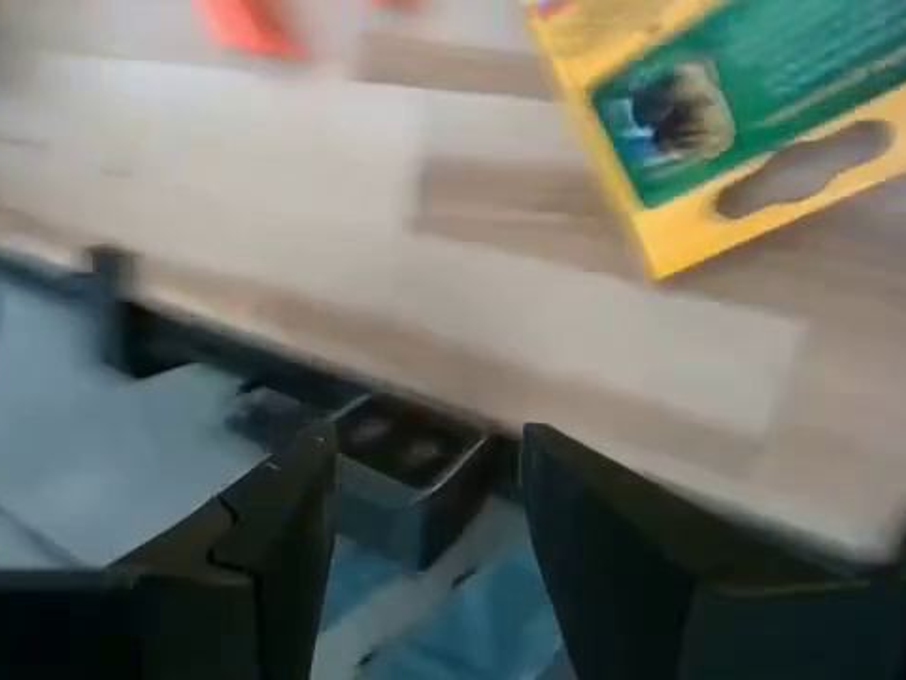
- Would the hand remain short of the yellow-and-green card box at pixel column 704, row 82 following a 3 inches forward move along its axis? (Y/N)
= N
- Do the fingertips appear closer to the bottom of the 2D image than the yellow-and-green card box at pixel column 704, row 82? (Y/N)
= Y
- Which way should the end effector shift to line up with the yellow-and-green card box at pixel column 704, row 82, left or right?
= right
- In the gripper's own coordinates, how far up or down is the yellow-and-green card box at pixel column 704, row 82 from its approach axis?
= up 2.5 inches
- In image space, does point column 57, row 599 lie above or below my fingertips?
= below
